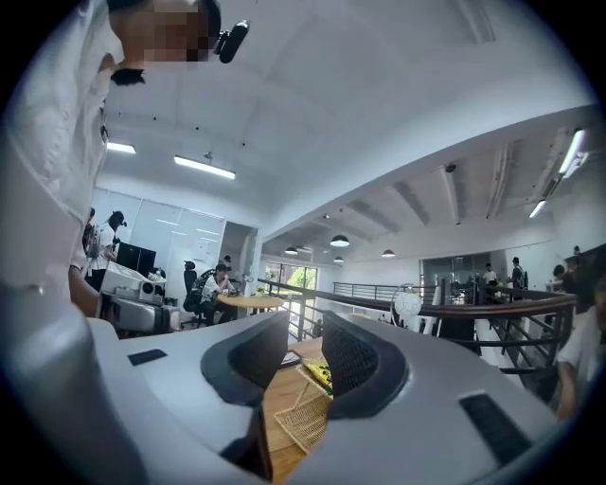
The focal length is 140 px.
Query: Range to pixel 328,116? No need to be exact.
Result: 2.00 metres
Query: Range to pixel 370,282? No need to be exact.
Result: 5.39 metres
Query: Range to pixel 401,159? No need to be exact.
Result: 1.07 metres
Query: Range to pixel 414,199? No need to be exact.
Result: 3.40 metres
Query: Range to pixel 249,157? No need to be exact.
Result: 2.96 metres
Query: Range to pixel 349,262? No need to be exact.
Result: 6.18 metres
